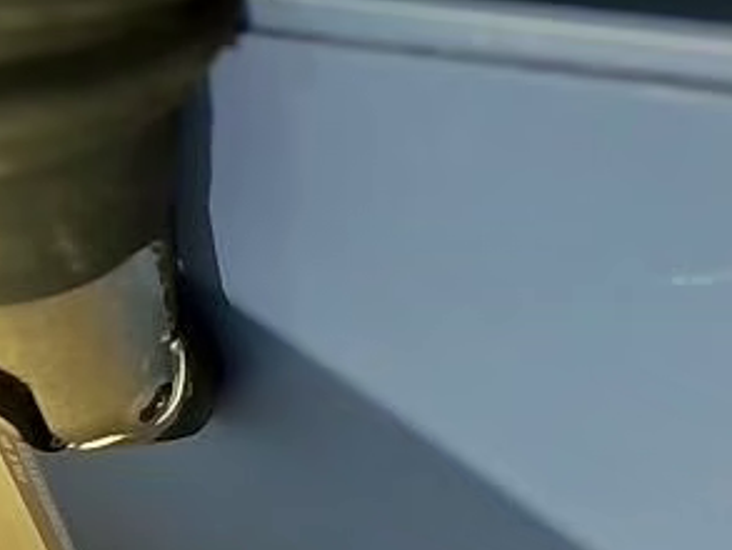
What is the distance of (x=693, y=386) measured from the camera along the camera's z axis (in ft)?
0.217

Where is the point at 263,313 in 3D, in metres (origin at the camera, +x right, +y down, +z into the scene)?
(-0.011, 0.004, 0.086)

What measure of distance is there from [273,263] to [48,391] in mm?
30

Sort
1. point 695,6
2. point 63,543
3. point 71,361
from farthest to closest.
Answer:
point 63,543, point 71,361, point 695,6

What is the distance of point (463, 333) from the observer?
7.4 centimetres

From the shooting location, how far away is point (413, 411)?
84 mm

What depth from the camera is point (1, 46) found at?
0.194 feet

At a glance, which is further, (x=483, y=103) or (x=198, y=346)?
(x=198, y=346)

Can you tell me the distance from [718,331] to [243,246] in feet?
0.146

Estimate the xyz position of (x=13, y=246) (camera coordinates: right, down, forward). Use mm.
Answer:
(-33, -3, 73)

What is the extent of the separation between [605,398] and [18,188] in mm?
55

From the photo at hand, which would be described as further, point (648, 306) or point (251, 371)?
point (251, 371)

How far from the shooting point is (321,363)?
8.6cm

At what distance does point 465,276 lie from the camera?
0.231 ft

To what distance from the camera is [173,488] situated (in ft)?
0.378

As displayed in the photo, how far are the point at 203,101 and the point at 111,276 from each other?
0.020 meters

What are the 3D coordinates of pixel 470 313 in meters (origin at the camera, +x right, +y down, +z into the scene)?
(0.010, 0.003, 0.073)

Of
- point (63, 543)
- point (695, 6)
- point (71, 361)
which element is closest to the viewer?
point (695, 6)

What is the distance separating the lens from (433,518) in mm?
92

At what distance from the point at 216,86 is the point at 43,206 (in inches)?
0.75

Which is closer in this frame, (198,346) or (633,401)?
(633,401)

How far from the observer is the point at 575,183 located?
0.198ft

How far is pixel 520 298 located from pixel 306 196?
2.2 cm
